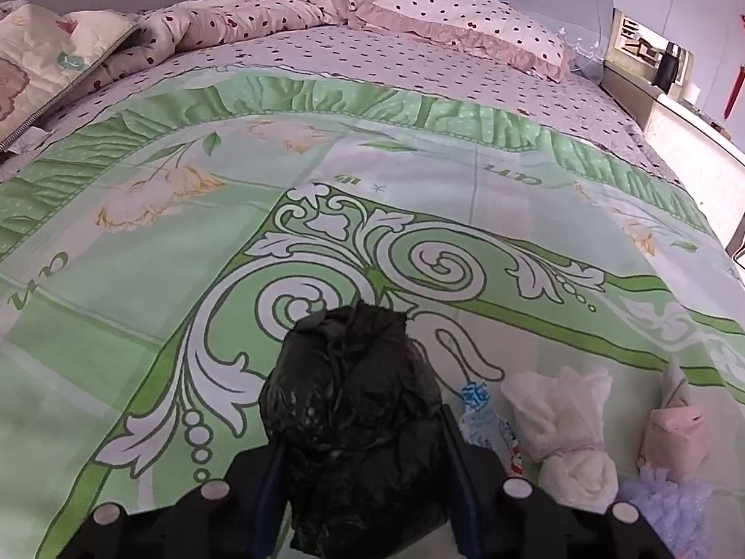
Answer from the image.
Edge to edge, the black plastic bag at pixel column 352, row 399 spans 1.7 inches.
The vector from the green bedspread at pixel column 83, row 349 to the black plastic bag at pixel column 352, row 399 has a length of 7.0 inches.
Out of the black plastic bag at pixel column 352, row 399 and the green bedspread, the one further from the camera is the green bedspread.
